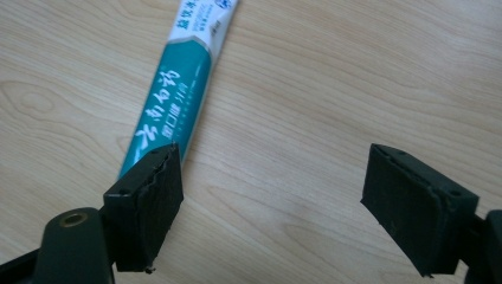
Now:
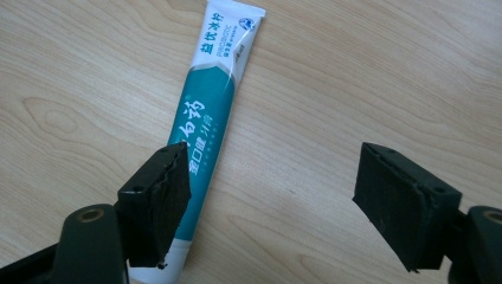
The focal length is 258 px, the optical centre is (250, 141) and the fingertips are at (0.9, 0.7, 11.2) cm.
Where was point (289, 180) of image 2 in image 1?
[270, 149]
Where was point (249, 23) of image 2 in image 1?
[225, 2]
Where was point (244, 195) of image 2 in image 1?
[223, 166]
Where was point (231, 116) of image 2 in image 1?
[209, 89]
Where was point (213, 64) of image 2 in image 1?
[189, 38]
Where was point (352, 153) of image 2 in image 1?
[334, 120]
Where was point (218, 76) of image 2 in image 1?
[194, 49]
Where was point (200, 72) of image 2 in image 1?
[176, 46]
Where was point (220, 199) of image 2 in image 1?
[198, 170]
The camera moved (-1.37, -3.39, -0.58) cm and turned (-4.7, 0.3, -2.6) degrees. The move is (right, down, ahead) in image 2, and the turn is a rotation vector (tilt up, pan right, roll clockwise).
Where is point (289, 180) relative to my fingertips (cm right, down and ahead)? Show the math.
Same point in image 1: (270, 149)
Lens distortion: small
With the camera's turn undone = (270, 149) rotated by (4.7, -0.3, 2.6) degrees = (269, 129)
Shift in y = 129 - 180 = -51 px
Pixels from centre = 129 - 141 = -12 px
Depth = (focal length * move down - pixels from centre * move ahead) / shift = (258 * (-3.39) - (-12) * (-0.58)) / (-51) = (-874.62 - 6.96) / (-51) = -881.58 / (-51) = 17.3 cm
Right of the camera = (x - centre x) * depth / focal length = (289 - 250) * 17.3 / 258 = 2.6 cm
Down from the camera = (y - centre y) * depth / focal length = (180 - 141) * 17.3 / 258 = 2.6 cm
From the fingertips = (right, down, depth) - fingertips = (2.6, 2.6, 17.3) - (0.9, 0.7, 11.2) = (1.7, 1.9, 6.1) cm
Would closing now pinch that exact spot? no
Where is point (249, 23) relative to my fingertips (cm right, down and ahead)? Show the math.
Same point in image 1: (225, 2)
Lens distortion: small
With the camera's turn undone = (225, 2) rotated by (4.7, -0.3, 2.6) degrees = (229, -28)
Shift in y = -28 - 23 = -51 px
Pixels from centre = -28 - 141 = -169 px
Depth = (focal length * move down - pixels from centre * move ahead) / shift = (258 * (-3.39) - (-169) * (-0.58)) / (-51) = (-874.62 - 98.02) / (-51) = -972.64 / (-51) = 19.1 cm
Right of the camera = (x - centre x) * depth / focal length = (249 - 250) * 19.1 / 258 = -0.1 cm
Down from the camera = (y - centre y) * depth / focal length = (23 - 141) * 19.1 / 258 = -8.7 cm
From the fingertips = (right, down, depth) - fingertips = (-0.1, -8.7, 19.1) - (0.9, 0.7, 11.2) = (-1.0, -9.4, 7.9) cm
Would closing now pinch that exact spot? no
